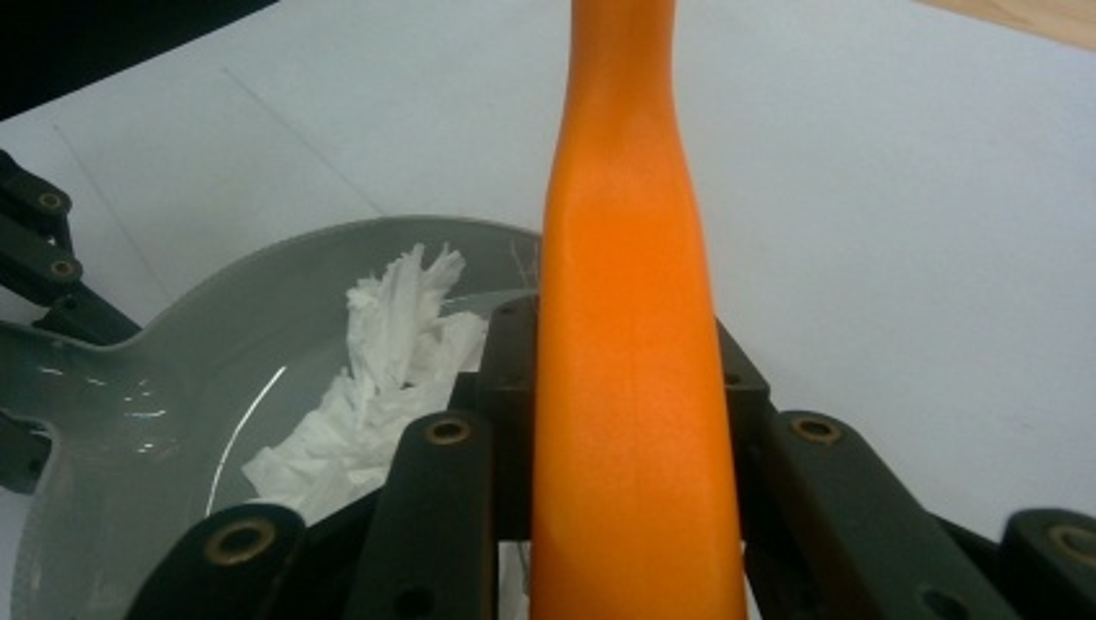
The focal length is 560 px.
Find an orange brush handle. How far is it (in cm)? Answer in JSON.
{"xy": [637, 559], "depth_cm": 6.3}
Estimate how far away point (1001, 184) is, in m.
0.23
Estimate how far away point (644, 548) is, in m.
0.06
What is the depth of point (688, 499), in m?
0.07
